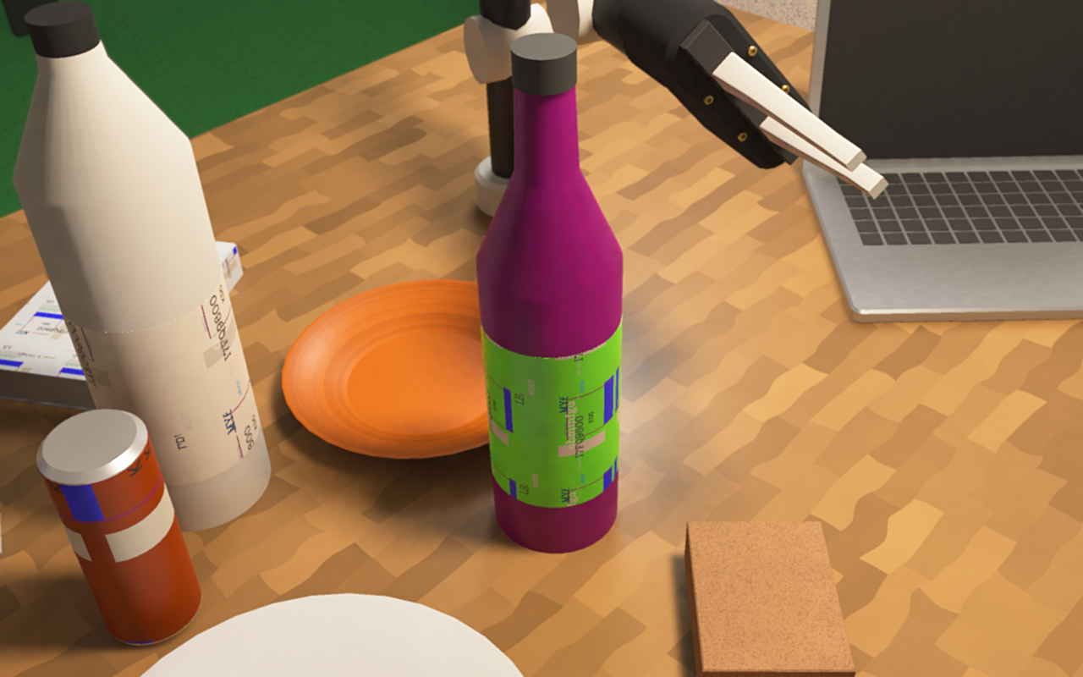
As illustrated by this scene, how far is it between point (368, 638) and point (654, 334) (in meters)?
0.327

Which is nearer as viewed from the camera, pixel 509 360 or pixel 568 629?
pixel 509 360

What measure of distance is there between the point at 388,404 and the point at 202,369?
0.551ft

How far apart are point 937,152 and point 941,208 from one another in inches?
2.85

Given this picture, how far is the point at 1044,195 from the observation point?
93.1 cm

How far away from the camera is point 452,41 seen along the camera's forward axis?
124.5 centimetres

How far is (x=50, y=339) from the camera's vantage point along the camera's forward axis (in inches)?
30.90

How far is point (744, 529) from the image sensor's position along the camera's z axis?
626mm

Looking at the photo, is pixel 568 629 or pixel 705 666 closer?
pixel 705 666

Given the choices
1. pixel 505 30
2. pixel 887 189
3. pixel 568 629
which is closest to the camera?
pixel 568 629

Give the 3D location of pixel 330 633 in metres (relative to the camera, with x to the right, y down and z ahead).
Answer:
(-0.115, 0.160, 0.602)

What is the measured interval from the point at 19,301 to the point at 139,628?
0.384m

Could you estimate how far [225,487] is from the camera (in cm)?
66.8

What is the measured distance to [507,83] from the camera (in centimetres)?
87.9

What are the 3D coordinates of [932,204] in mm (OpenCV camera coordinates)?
(327, -112, 925)

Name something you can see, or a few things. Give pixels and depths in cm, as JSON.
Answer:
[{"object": "bottle", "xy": [551, 321], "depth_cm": 54.9}]

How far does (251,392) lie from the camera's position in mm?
677

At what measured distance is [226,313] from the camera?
626mm
